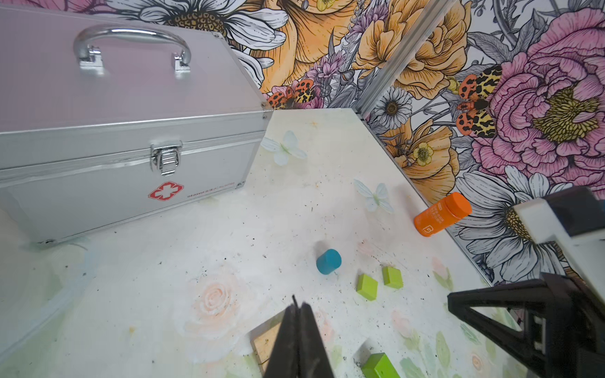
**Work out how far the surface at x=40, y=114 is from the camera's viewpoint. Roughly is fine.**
17 cm

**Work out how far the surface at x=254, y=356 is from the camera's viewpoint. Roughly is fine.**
29 cm

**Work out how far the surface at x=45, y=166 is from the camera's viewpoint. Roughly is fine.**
18 cm

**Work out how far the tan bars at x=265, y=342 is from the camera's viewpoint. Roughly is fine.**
29 cm

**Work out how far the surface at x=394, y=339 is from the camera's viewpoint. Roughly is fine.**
38 cm

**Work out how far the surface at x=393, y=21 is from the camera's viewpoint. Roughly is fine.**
58 cm

